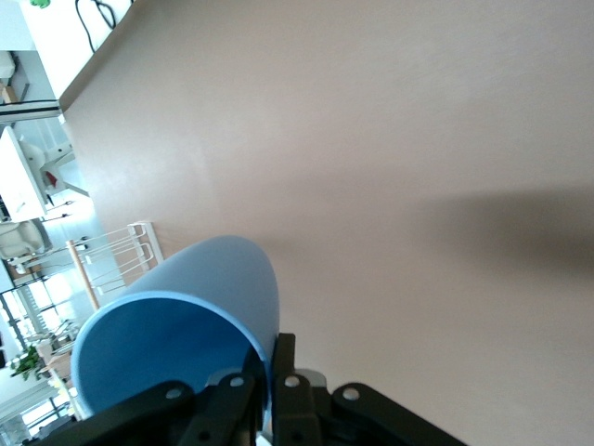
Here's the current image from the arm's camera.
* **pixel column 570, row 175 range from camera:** 11.0 in
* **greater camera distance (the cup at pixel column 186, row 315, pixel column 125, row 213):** pixel column 125, row 213
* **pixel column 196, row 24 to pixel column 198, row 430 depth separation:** 17.7 in
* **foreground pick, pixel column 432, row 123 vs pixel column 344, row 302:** pixel column 432, row 123
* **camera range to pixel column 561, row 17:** 10.0 in
